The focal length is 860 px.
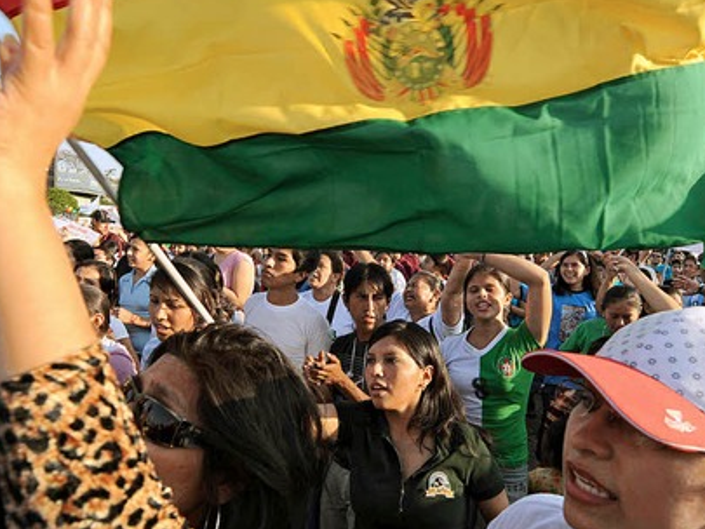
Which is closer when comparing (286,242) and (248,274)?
(286,242)

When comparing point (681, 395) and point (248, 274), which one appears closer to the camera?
point (681, 395)

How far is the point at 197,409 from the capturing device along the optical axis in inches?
68.7

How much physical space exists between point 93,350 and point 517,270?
3.09m

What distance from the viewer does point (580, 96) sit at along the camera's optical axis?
2.39m

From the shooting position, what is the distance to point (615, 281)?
726 cm

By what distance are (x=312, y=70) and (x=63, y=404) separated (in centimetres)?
164

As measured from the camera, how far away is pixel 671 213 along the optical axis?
2.38 meters

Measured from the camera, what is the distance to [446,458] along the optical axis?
3427mm

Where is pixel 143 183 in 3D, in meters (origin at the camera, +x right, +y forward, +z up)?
(-0.62, 2.53, 0.24)

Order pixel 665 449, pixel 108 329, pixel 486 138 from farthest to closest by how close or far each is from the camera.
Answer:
pixel 108 329
pixel 486 138
pixel 665 449

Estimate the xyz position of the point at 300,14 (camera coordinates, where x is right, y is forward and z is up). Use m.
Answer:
(-0.15, 2.43, 0.71)

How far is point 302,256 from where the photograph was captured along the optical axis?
21.1ft

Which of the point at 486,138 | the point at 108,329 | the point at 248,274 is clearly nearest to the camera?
the point at 486,138

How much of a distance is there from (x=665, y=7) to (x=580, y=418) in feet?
4.30

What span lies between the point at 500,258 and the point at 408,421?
902 mm

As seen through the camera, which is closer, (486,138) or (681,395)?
(681,395)

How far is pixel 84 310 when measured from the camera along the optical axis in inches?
41.4

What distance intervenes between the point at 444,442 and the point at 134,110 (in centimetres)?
182

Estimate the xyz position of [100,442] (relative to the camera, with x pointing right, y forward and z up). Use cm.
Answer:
(-30, 102, -21)

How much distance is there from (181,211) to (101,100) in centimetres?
42

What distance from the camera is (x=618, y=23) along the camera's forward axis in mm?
2394

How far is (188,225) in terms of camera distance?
2517 millimetres
